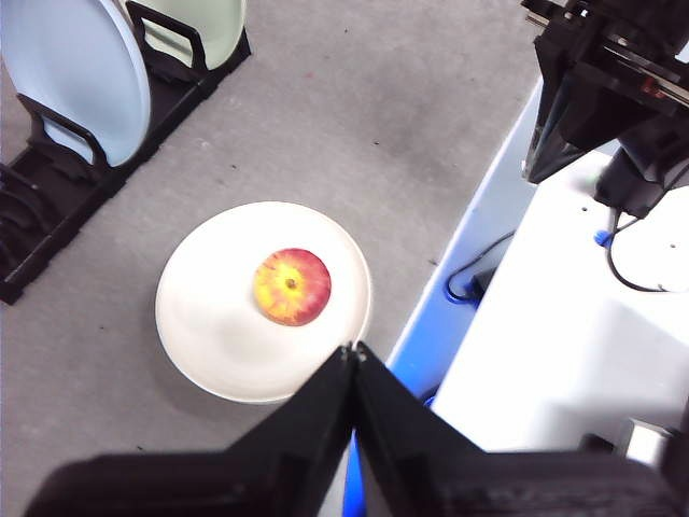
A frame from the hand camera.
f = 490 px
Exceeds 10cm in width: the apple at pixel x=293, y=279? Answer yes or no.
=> no
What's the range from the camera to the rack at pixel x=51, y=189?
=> 53.2cm
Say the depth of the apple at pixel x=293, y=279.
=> 47.5cm
